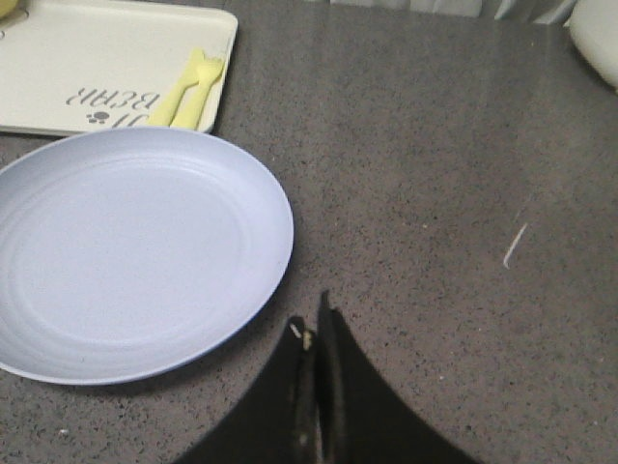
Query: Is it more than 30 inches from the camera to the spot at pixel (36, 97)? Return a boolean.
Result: False
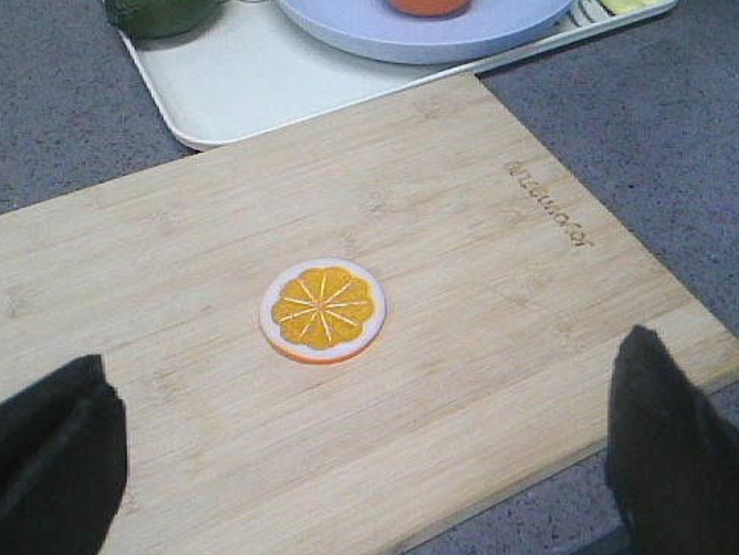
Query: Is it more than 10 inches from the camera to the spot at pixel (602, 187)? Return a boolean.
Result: True
